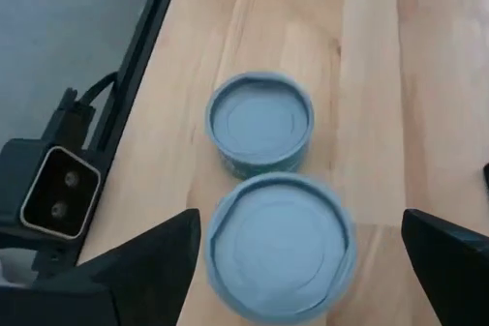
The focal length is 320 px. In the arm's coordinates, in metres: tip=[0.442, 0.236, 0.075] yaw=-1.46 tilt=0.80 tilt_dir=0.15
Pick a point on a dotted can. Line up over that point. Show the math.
Dotted can: pixel (279, 247)
Spot straight below the gripper: (302, 240)
Offset right in the picture: about -0.009 m
Offset up in the picture: about -0.003 m
Picture right, in the arm's axes = (cos(yaw), sin(yaw)) = (cos(-1.46), sin(-1.46)) = (0.111, -0.994)
Picture up, in the arm's axes = (-sin(yaw), cos(yaw)) = (0.994, 0.111)
Move = offset right * picture right + offset up * picture up = -0.009 * (0.111, -0.994) + (-0.003) * (0.994, 0.111) = (-0.004, 0.009) m
New position = tip + move = (0.442, 0.236) + (-0.004, 0.009) = (0.438, 0.245) m
Distance to move = sqrt((-0.004)^2 + 0.009^2) = 0.010 m
Lined up before the move (within 0.02 m)? 0.010 < 0.02, so yes
